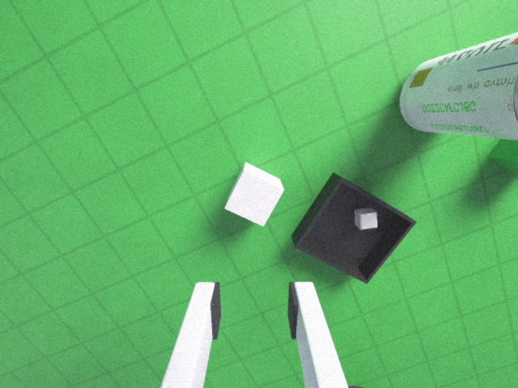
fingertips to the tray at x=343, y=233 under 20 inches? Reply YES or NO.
YES

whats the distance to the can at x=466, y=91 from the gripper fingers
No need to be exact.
7 inches

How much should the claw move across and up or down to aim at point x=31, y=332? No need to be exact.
left: 11 inches / down: 7 inches

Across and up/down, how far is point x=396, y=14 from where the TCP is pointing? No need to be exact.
right: 5 inches / up: 7 inches

